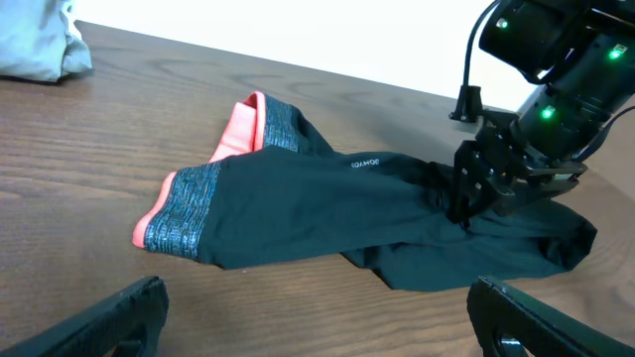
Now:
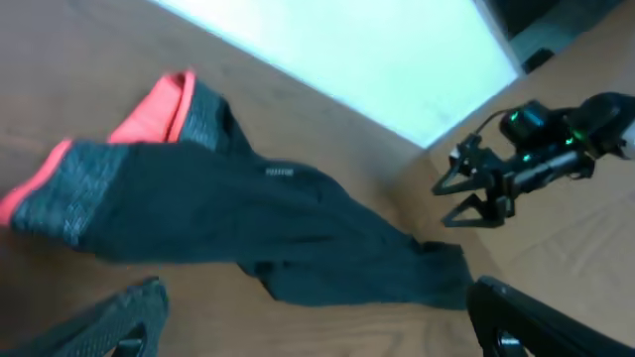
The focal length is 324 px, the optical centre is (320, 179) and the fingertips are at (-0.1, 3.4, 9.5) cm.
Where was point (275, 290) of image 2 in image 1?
[389, 278]
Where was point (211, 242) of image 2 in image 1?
[315, 237]
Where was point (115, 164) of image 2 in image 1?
[213, 180]
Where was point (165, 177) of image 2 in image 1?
[257, 183]
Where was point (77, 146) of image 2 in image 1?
[181, 172]
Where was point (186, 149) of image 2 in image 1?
[269, 155]
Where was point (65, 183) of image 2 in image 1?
[178, 205]
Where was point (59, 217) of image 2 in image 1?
[178, 233]
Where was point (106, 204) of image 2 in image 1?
[212, 216]
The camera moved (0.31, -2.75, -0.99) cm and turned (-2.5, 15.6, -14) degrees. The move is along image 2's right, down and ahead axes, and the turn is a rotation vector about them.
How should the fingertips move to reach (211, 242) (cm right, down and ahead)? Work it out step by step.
In image 1: (315, 237)
Lens distortion: small
Without the rotation = (315, 237) rotated by (2.5, -15.6, 14) degrees = (212, 211)
Shift in y = 211 - 242 = -31 px
Pixels from centre = 211 - 179 = 32 px
Depth = (focal length * move down - pixels from centre * move ahead) / shift = (324 * (-2.75) - 32 * (-0.99)) / (-31) = (-891 - (-31.68)) / (-31) = -859.32 / (-31) = 27.7 cm
Right of the camera = (x - centre x) * depth / focal length = (211 - 320) * 27.7 / 324 = -9.3 cm
Down from the camera = (y - centre y) * depth / focal length = (242 - 179) * 27.7 / 324 = 5.4 cm
Offset = (right, down, depth) - fingertips = (-9.3, 5.4, 27.7) - (-0.1, 3.4, 9.5) = (-9.2, 2.0, 18.2) cm
Would the fingertips close on that exact spot? no
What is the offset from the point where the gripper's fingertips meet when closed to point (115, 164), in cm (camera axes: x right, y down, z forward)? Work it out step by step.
In image 1: (213, 180)
Lens distortion: small
Without the rotation = (213, 180) rotated by (2.5, -15.6, 14) degrees = (108, 124)
Shift in y = 124 - 164 = -40 px
Pixels from centre = 124 - 179 = -55 px
Depth = (focal length * move down - pixels from centre * move ahead) / shift = (324 * (-2.75) - (-55) * (-0.99)) / (-40) = (-891 - 54.45) / (-40) = -945.45 / (-40) = 23.6 cm
Right of the camera ~ -15.1 cm
Down from the camera ~ -1.1 cm
Offset = (right, down, depth) - fingertips = (-15.1, -1.1, 23.6) - (-0.1, 3.4, 9.5) = (-15.0, -4.5, 14.1) cm
Would the fingertips close on that exact spot? no
